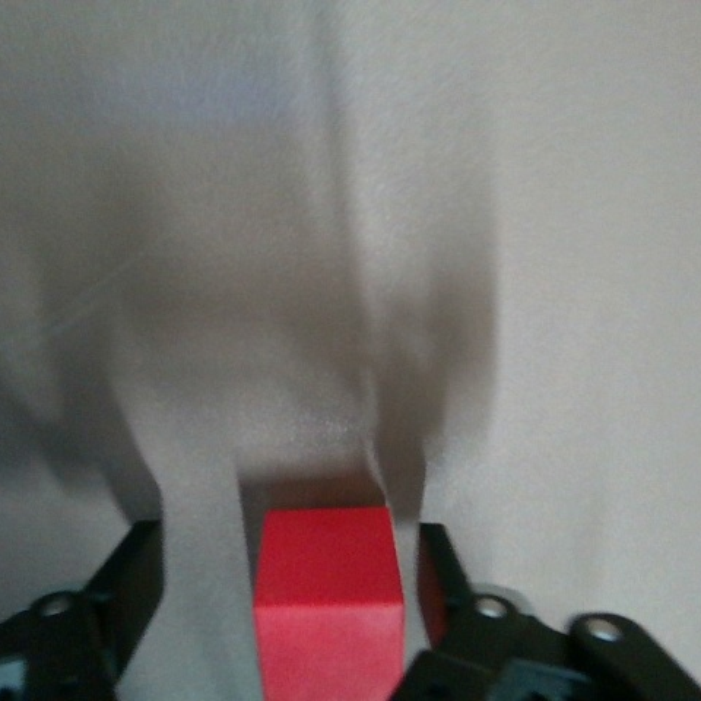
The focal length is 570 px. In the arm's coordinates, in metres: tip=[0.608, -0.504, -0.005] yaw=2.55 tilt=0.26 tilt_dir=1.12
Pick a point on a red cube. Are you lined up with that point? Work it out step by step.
Red cube: pixel (327, 599)
Where the gripper would land: (290, 570)
Offset right in the picture ≈ 0.010 m
Offset up in the picture ≈ 0.020 m, after correcting for the viewing angle (in raw pixels, the point is below the landing spot)
Picture right, in the arm's axes = (cos(yaw), sin(yaw)) = (cos(2.55), sin(2.55)) = (-0.830, 0.558)
Picture up, in the arm's axes = (-sin(yaw), cos(yaw)) = (-0.558, -0.830)
Move = offset right · picture right + offset up · picture up = 0.010 · (-0.830, 0.558) + 0.020 · (-0.558, -0.830) = (-0.019, -0.011) m
New position = tip + move = (0.608, -0.504) + (-0.019, -0.011) = (0.589, -0.515) m
Distance to move = √((-0.019)² + (-0.011)²) = 0.022 m
Lined up (within 0.02 m)? 0.022 ≥ 0.02, so no
